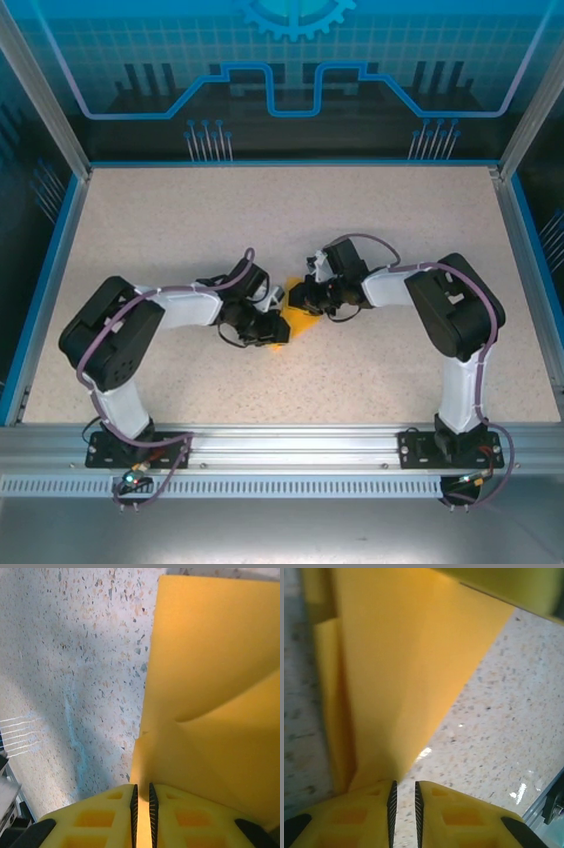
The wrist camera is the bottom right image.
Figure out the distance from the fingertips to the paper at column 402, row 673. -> About 4.9 cm
